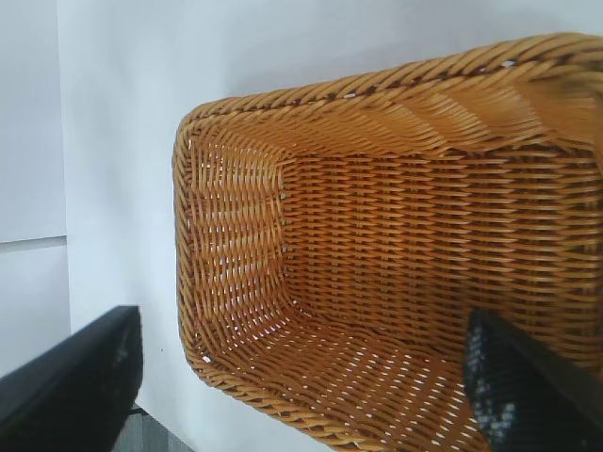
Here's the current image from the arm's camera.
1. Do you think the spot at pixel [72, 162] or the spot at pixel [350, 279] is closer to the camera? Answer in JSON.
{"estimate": "spot at pixel [350, 279]"}
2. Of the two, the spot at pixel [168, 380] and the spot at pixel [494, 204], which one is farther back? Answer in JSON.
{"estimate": "spot at pixel [168, 380]"}
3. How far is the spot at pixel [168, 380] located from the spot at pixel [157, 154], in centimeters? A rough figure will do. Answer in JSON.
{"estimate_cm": 25}
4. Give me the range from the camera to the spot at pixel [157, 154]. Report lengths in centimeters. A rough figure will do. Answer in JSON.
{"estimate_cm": 53}
